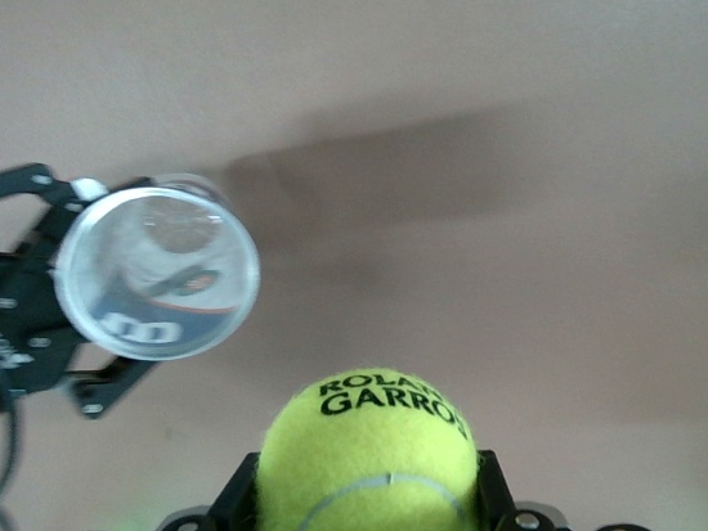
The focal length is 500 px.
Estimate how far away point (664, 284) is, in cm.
38.9
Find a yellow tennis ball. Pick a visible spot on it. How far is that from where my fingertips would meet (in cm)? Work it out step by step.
Where the fingertips would meet: at (370, 471), depth ≈ 16.4 cm
Yellow tennis ball: at (367, 471), depth ≈ 11.9 cm
Ahead = object depth - fingertip depth = 11.9 - 16.4 = -4.5 cm
Right of the fingertips ≈ 0.2 cm
Down from the fingertips ≈ -1.6 cm
Distance = √(ahead² + right² + down²) = √((-4.5)² + 0.2² + (-1.6)²) = 4.8 cm
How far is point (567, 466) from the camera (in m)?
0.486
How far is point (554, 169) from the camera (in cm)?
36.6
